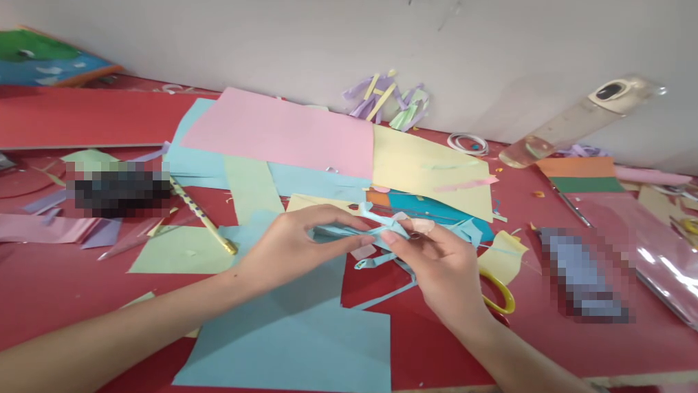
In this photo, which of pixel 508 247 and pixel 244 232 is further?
pixel 508 247

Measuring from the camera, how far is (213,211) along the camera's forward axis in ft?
0.880

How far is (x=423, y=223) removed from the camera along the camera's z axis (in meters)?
0.210

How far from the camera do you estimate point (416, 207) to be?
35.2cm

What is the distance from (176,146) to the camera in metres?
0.301

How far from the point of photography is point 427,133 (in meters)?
0.515

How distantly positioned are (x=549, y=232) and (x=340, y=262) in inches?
14.08

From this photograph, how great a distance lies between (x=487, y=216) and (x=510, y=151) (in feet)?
0.831

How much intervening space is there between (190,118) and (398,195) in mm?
369

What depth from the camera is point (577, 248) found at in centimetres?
36.4

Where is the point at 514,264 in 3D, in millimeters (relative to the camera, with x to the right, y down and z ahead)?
(239, 130, 323)

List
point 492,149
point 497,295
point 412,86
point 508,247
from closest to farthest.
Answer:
point 497,295
point 508,247
point 412,86
point 492,149

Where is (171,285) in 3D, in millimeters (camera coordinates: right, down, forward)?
(-181, 121, 214)

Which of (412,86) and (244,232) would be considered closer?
(244,232)

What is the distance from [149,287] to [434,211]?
0.380 m

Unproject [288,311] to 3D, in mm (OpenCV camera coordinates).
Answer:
(-63, 158, 220)

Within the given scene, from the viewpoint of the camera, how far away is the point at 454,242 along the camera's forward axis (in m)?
0.204

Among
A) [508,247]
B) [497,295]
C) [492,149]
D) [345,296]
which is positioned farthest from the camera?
[492,149]

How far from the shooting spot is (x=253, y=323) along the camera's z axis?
8.12 inches

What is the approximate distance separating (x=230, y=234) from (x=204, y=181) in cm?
10.8

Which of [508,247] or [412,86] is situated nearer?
[508,247]

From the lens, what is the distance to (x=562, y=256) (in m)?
0.366

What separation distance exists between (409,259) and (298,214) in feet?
0.367
